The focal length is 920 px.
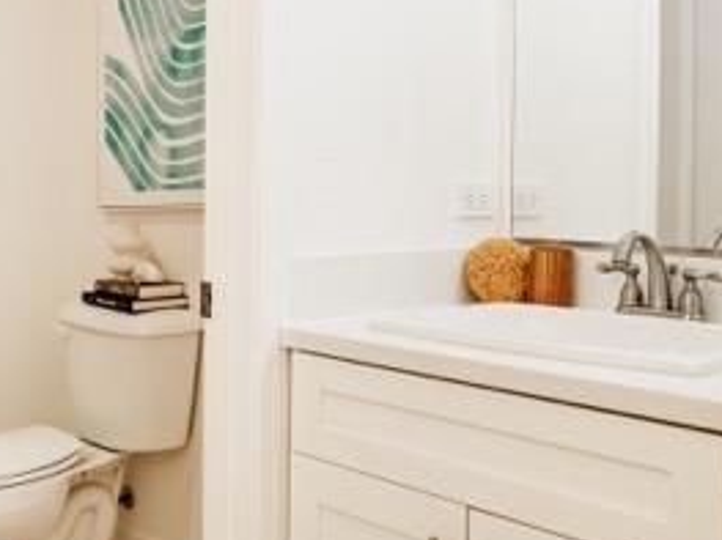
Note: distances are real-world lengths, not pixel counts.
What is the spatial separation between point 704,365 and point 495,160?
0.83m

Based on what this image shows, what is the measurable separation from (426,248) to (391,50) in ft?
1.19

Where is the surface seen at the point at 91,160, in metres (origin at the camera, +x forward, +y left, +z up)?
(2.71, 0.81, 0.33)

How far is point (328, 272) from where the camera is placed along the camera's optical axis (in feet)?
4.94

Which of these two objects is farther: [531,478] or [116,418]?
[116,418]

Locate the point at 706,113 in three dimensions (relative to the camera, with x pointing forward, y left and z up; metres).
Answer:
(1.61, -0.60, 0.28)

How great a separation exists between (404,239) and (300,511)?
506mm

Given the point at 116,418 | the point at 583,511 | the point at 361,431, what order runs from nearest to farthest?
1. the point at 583,511
2. the point at 361,431
3. the point at 116,418

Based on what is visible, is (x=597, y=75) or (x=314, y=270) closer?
(x=314, y=270)

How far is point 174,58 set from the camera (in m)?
2.37

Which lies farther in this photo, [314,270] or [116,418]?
[116,418]

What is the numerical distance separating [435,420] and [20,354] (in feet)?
6.02

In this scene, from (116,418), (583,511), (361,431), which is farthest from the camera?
(116,418)

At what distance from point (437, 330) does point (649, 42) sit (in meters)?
0.77

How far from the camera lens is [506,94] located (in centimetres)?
182

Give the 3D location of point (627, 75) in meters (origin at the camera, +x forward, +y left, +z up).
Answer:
(1.73, -0.50, 0.37)

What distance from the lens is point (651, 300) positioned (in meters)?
1.55

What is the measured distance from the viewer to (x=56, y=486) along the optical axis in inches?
83.9

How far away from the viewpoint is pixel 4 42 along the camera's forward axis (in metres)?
2.62

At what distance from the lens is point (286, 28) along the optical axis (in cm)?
141

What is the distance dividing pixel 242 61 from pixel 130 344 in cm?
109

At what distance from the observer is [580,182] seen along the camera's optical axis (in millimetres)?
1763

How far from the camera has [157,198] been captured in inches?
95.8
